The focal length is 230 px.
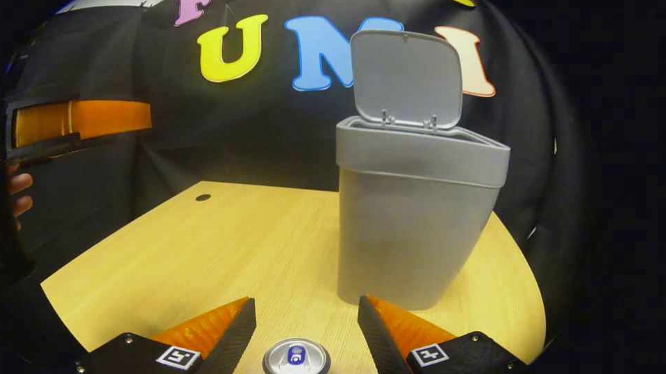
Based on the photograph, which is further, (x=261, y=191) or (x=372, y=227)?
(x=261, y=191)

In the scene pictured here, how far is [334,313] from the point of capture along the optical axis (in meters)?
0.28

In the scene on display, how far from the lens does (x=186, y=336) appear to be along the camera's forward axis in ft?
0.22

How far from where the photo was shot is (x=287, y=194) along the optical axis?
63.9 cm

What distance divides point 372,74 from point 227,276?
18.33 inches

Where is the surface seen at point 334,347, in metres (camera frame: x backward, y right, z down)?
(-0.218, 0.010, 0.240)

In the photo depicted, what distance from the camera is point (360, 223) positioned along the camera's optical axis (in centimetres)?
23.5

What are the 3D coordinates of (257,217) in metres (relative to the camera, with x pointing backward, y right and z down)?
(-0.515, -0.186, 0.084)

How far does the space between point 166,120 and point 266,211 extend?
618 millimetres

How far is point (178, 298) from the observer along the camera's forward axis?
0.845 ft

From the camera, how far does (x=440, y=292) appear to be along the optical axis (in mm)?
269

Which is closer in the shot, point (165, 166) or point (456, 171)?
point (456, 171)

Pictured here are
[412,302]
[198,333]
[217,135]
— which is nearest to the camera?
[198,333]

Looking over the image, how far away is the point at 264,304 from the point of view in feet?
0.93

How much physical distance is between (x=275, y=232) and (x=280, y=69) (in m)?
0.52

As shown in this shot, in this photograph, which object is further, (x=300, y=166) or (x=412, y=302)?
(x=300, y=166)

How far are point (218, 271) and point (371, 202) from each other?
1.032 feet

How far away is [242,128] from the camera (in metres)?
0.63

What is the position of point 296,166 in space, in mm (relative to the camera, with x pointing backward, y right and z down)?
(-667, -109, -71)

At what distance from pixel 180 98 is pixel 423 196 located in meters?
0.84

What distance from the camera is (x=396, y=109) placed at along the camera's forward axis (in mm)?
341

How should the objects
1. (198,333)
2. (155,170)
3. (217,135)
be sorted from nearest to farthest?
(198,333) → (217,135) → (155,170)

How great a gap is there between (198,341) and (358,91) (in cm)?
39.6
